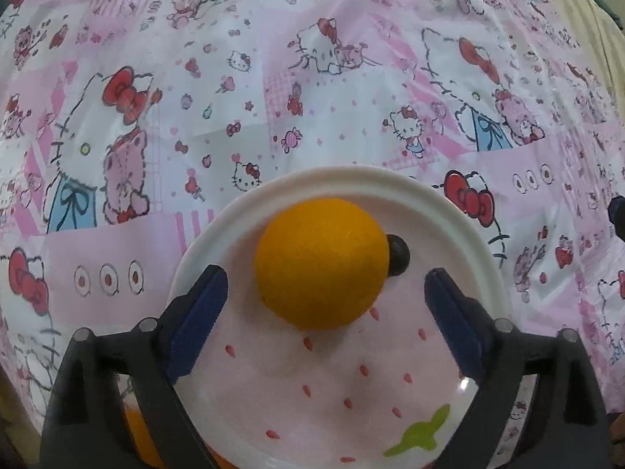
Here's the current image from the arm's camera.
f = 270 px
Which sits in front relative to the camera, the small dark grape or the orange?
the orange
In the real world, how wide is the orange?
6.2 cm
